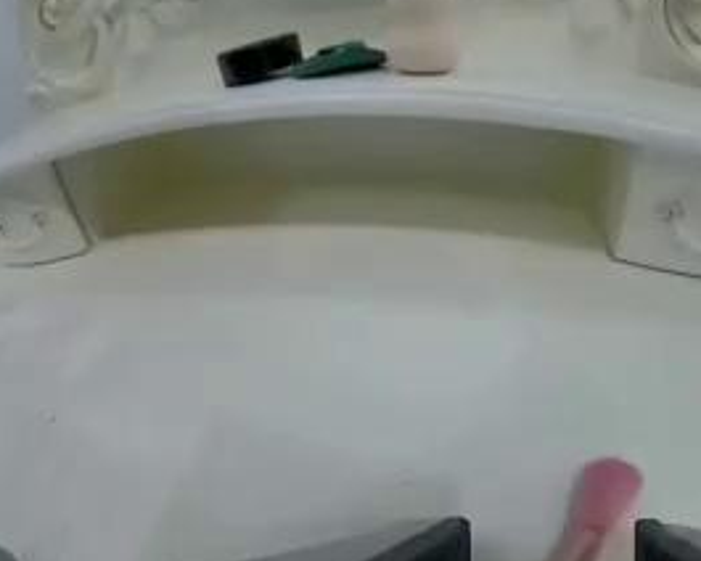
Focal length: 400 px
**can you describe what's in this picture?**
a robot gripper is over a white table with a pink brush on it, facing a curved shelf with an open space underneath and a few small items on top.

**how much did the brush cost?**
i can't tell its price from the photo.

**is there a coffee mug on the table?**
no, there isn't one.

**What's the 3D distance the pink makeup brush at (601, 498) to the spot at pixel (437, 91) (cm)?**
18.0

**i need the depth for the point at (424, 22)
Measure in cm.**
19.0

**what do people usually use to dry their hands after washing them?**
a towel

